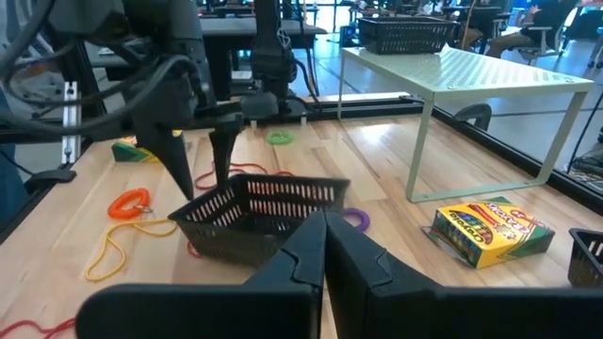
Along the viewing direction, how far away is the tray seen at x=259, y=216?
38cm
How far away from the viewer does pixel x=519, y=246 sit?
32cm
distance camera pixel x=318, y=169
49cm
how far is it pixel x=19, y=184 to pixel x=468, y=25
485cm
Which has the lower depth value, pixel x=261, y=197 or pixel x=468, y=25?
Pixel x=261, y=197
